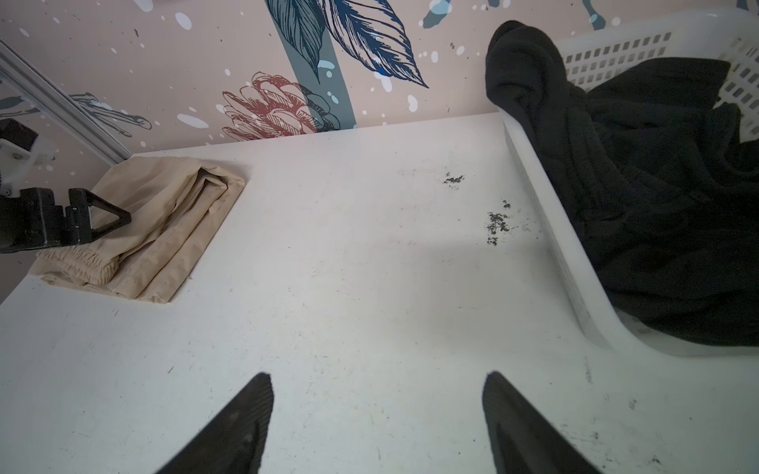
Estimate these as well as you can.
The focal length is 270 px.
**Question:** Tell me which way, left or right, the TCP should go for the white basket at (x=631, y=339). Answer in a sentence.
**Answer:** To reach the white basket at (x=631, y=339), the hand has to go right.

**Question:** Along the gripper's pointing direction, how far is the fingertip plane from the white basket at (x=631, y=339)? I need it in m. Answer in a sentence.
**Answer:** The fingertips would draw level with the white basket at (x=631, y=339) after a forward move of 0.048 m.

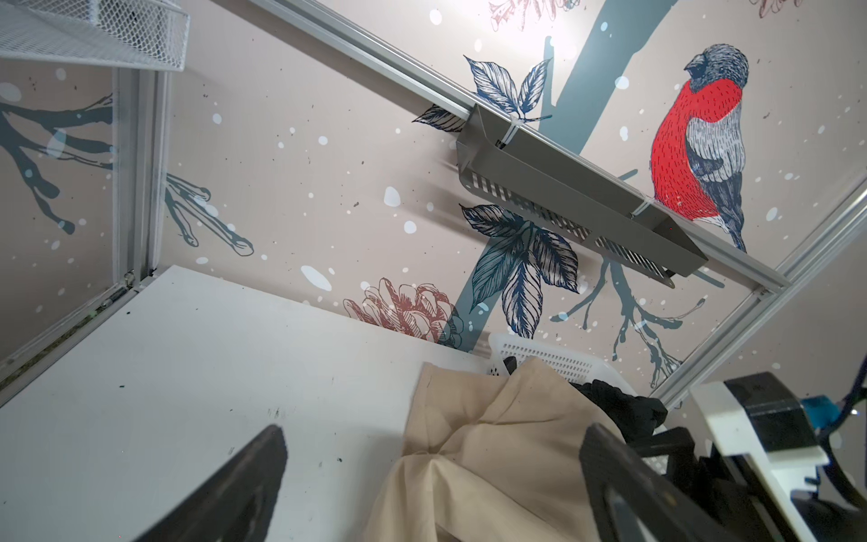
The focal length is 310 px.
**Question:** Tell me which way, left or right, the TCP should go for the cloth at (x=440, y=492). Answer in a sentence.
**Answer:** To reach the cloth at (x=440, y=492), the hand has to go right.

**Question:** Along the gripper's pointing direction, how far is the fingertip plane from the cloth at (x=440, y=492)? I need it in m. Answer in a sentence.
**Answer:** The fingertips would draw level with the cloth at (x=440, y=492) after a forward move of 0.114 m.

